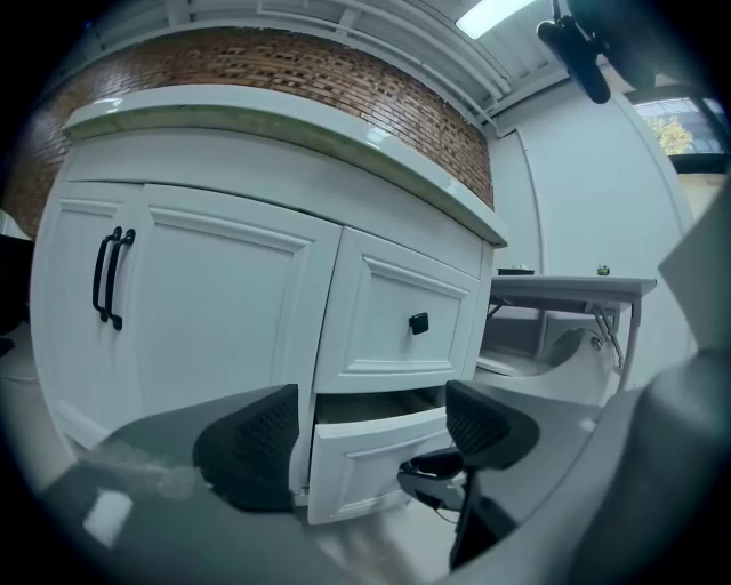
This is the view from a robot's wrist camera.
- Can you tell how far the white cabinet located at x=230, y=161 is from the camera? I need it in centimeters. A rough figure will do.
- 13 cm.
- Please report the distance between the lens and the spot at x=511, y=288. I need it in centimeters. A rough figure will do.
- 43 cm.
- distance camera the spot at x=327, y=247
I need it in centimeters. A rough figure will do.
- 19 cm.
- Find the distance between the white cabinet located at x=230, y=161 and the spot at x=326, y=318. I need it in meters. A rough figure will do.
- 0.21 m.
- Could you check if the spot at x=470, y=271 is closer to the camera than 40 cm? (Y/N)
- Y.
